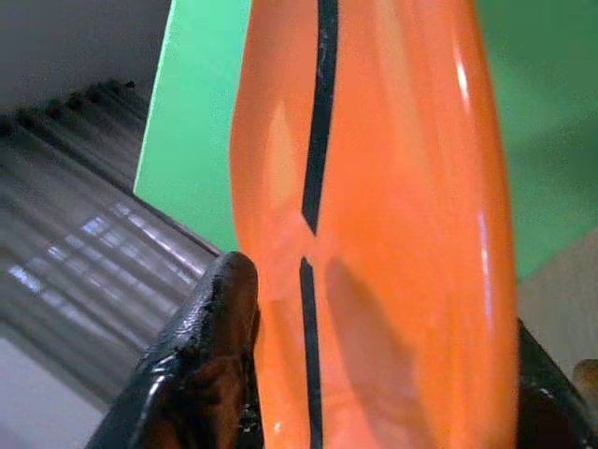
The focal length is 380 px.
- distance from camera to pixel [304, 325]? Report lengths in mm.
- ~123 mm
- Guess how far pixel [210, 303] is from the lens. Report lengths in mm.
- ~74 mm
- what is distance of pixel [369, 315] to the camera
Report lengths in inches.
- ~3.6 in
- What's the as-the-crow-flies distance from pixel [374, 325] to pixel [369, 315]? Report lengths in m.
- ~0.003 m
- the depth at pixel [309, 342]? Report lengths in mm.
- ~118 mm
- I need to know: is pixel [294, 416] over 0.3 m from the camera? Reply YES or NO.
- NO
